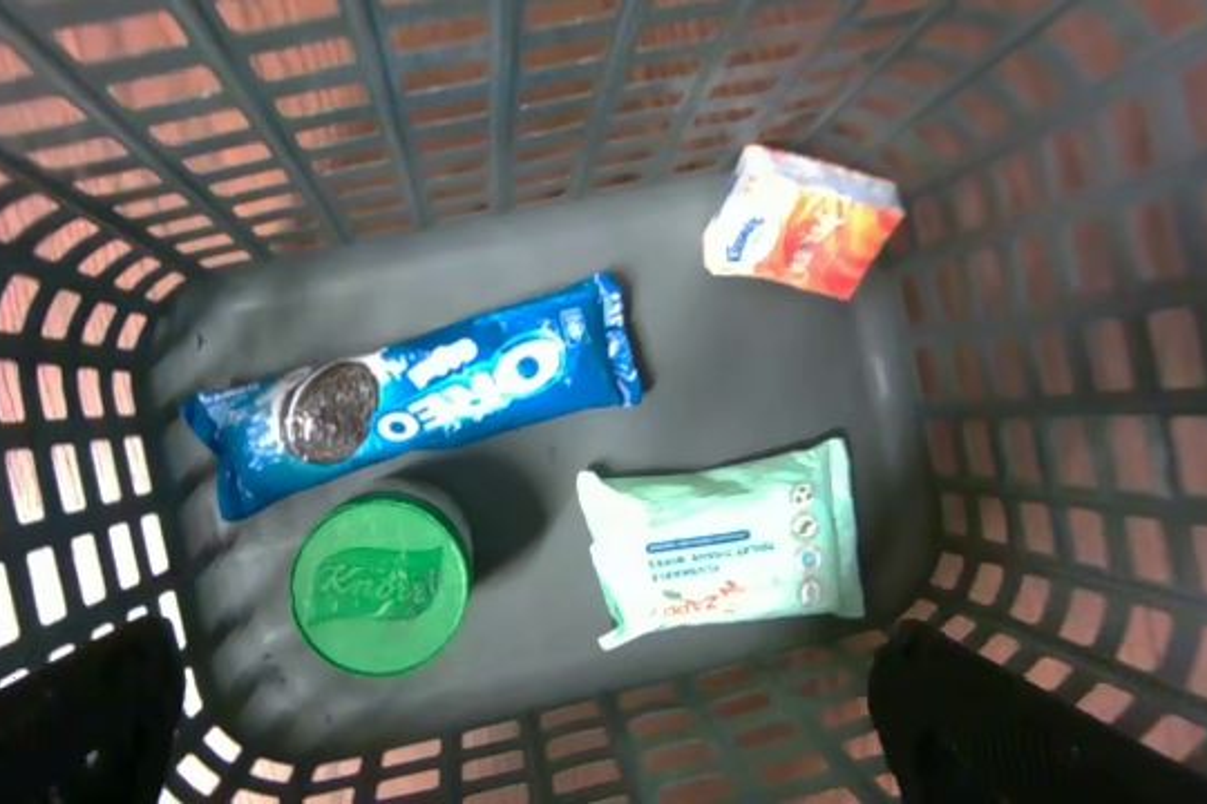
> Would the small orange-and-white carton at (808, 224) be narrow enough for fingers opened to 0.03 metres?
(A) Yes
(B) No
B
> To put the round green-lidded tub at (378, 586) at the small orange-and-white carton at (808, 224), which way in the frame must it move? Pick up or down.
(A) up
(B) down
A
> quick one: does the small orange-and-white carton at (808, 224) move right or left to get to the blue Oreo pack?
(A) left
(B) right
A
